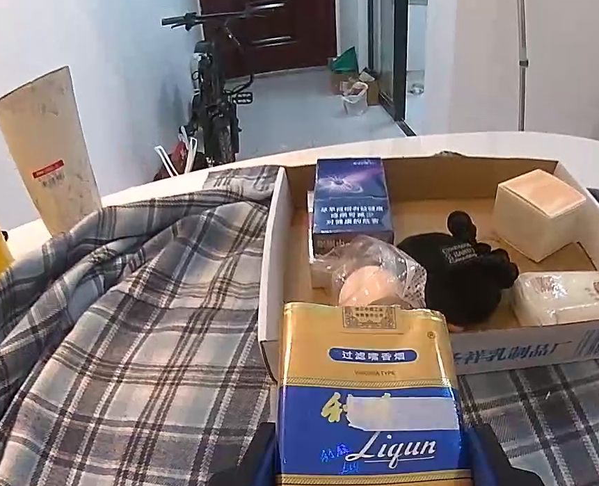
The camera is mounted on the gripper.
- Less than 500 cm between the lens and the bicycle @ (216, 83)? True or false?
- true
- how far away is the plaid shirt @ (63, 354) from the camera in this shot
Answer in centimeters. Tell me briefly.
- It's about 24.6 cm away.
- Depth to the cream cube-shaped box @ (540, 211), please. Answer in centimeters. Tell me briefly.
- Estimated at 26.0 cm.
